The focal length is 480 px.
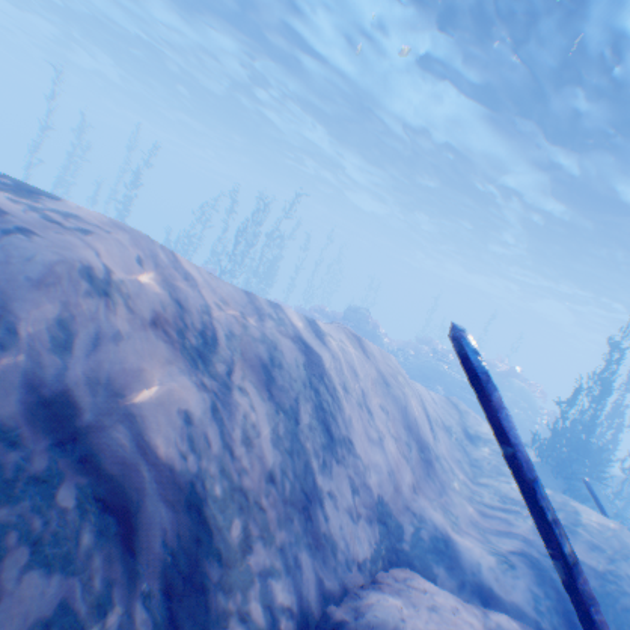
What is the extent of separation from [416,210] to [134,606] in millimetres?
39158

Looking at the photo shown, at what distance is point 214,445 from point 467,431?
8.48 metres

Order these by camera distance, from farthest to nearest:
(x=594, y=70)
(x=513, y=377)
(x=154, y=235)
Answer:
(x=154, y=235) > (x=513, y=377) > (x=594, y=70)

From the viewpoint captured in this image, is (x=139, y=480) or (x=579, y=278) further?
(x=579, y=278)

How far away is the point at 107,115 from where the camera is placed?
250ft

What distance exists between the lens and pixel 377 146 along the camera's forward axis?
97.8ft

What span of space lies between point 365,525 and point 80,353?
3.74m

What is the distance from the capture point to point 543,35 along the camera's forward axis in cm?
1379

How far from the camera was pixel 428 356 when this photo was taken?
28.7 meters

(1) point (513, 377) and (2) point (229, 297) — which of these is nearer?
(2) point (229, 297)

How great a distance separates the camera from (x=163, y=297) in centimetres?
447

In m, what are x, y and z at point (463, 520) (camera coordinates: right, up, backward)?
(2.35, -3.26, -7.10)

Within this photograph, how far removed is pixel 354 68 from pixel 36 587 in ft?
74.5

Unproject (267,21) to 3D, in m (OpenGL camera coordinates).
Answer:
(-1.81, 12.08, -21.91)

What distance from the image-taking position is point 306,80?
25.8 m

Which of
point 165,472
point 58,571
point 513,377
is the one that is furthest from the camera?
point 513,377

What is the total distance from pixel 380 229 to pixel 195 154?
30434mm

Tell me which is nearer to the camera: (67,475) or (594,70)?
(67,475)

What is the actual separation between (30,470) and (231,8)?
2398 centimetres

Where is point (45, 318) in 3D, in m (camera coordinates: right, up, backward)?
(-1.76, -0.05, -3.43)

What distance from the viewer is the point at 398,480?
661 centimetres

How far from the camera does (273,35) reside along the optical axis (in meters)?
22.8

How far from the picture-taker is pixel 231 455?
428 cm
